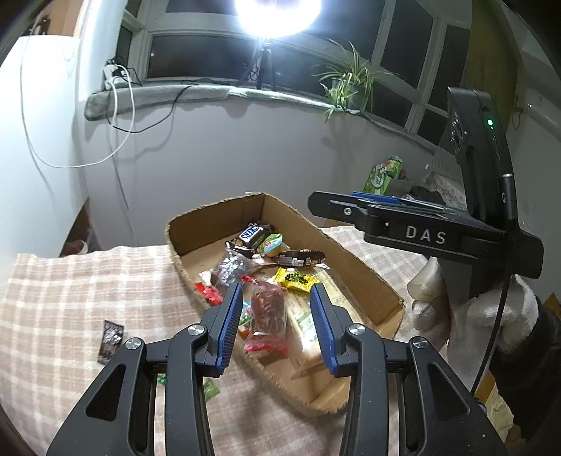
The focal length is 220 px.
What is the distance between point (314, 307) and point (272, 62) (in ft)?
2.305

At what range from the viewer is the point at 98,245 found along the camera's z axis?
2.004 feet

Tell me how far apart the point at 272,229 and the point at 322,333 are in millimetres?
249

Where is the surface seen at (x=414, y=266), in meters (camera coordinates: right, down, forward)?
(0.275, 0.065, 0.365)

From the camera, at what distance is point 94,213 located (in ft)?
1.789

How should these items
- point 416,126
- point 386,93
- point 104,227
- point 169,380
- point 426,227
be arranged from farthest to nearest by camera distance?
point 416,126, point 386,93, point 104,227, point 426,227, point 169,380

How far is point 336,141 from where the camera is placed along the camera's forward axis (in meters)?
0.712

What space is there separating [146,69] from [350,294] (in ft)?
4.654

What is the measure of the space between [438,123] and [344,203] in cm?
225.9

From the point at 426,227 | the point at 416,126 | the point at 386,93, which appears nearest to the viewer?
the point at 426,227

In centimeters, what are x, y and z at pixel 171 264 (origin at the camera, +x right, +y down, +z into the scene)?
(-13.9, 4.1, 26.1)

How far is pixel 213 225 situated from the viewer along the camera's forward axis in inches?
11.31

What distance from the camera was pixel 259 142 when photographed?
62.6cm

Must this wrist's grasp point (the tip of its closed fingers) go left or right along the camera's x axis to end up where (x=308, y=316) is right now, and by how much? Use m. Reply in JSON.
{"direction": "right", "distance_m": 0.032}

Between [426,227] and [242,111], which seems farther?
[242,111]

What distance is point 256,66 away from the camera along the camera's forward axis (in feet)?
1.717

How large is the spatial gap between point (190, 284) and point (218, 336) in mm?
117

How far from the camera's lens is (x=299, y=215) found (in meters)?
0.298

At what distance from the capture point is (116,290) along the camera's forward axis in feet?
0.672

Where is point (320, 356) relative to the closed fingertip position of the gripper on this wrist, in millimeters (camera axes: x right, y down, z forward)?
(41, 81, 46)

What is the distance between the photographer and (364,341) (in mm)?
69

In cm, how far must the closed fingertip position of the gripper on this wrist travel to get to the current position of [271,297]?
6.4

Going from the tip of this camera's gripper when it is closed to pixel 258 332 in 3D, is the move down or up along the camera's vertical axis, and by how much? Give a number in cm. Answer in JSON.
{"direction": "down", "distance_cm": 5.1}

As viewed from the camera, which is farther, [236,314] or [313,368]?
[313,368]

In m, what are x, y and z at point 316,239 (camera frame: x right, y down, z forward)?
(0.053, 0.007, 0.288)

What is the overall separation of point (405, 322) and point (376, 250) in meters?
0.157
